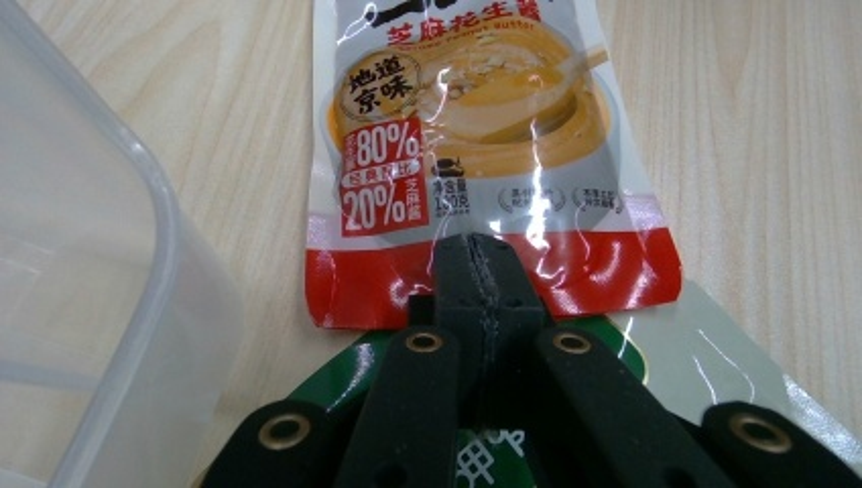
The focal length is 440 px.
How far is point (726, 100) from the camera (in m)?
0.138
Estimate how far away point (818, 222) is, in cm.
12.3
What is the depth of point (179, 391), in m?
0.102
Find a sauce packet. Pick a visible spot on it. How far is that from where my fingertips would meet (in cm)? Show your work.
Where the fingertips would meet: at (468, 273), depth ≈ 11.4 cm
Sauce packet: at (474, 141), depth ≈ 11.1 cm
Ahead = object depth − fingertip depth = 11.1 − 11.4 = -0.3 cm
Right of the fingertips ≈ 0.1 cm
Down from the fingertips ≈ -3.3 cm
Distance = √(ahead² + right² + down²) = √((-0.3)² + 0.1² + (-3.3)²) = 3.3 cm
